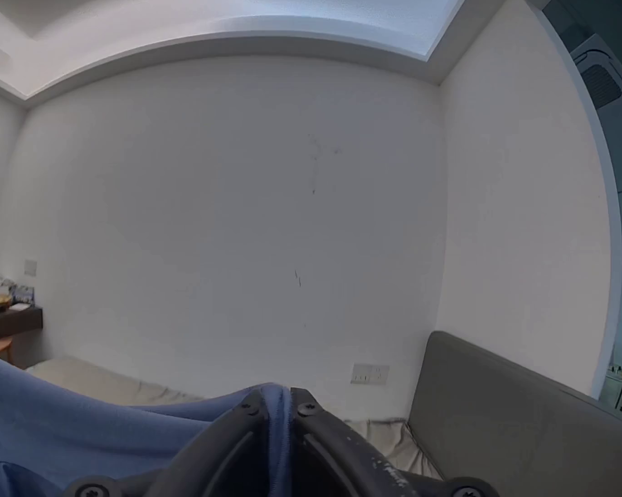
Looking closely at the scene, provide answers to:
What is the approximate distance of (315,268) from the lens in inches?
43.79

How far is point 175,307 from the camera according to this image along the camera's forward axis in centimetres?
105.9

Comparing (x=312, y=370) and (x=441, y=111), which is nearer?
(x=312, y=370)

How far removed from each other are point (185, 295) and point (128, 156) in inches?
33.20

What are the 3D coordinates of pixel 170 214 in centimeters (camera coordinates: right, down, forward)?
(-66.1, -17.5, 109.8)

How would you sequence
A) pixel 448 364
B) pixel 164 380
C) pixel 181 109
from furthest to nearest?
pixel 181 109, pixel 164 380, pixel 448 364

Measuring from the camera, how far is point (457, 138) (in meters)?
1.103

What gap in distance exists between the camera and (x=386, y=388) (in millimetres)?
1077

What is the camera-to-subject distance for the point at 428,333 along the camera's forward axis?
1113 mm

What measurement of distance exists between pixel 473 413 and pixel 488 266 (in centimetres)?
52.0

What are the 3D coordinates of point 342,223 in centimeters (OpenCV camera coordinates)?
(14.2, -11.3, 113.7)

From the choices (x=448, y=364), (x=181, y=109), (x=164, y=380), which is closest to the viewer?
(x=448, y=364)

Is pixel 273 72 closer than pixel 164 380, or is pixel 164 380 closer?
pixel 164 380

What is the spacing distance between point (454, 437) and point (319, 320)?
0.736m

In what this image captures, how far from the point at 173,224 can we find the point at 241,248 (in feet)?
1.172

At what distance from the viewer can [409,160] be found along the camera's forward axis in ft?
3.889

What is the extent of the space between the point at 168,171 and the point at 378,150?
102.7cm

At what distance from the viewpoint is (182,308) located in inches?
41.78

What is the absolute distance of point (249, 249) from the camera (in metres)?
1.104

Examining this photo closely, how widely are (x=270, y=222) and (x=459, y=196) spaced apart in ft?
2.905

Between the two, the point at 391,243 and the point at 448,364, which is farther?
the point at 391,243

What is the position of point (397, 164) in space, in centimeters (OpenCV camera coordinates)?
(42.0, -41.1, 117.9)

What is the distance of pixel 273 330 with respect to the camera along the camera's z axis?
107.7 centimetres
